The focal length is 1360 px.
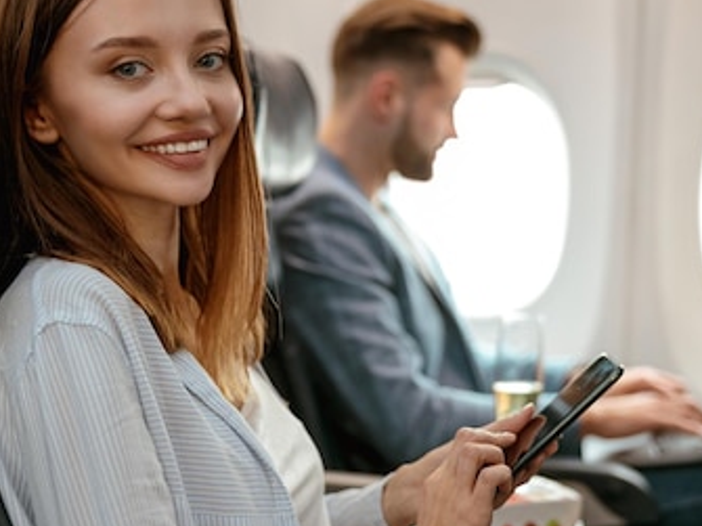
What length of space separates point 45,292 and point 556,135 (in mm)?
3059

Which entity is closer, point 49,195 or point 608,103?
point 49,195

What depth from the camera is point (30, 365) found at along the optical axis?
1.12 meters

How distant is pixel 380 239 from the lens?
270cm

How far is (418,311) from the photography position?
9.24ft

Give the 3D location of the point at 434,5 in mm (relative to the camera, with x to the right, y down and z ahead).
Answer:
(184, -565, 3020)

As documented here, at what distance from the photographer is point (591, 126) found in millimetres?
4021

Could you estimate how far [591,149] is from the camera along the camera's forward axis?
4.02 m

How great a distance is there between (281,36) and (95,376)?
10.1 feet

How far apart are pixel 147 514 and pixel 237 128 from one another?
0.51m

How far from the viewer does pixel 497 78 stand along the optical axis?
4.14m

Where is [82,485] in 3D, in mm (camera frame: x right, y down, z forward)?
(-215, 178, 1088)

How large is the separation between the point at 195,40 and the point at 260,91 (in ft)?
2.63

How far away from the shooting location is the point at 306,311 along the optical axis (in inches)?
103

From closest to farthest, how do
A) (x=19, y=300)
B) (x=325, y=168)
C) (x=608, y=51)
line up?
(x=19, y=300) < (x=325, y=168) < (x=608, y=51)

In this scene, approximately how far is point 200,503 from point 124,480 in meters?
0.13

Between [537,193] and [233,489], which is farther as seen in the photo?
[537,193]

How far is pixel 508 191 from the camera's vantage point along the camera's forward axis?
4160 millimetres

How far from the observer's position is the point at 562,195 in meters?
4.07

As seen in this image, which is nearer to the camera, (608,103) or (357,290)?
(357,290)

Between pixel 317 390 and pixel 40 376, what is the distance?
1.54 metres

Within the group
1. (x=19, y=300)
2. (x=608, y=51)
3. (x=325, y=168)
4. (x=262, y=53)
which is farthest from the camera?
(x=608, y=51)

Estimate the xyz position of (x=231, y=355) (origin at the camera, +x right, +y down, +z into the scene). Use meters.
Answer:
(-0.13, 0.10, 1.43)
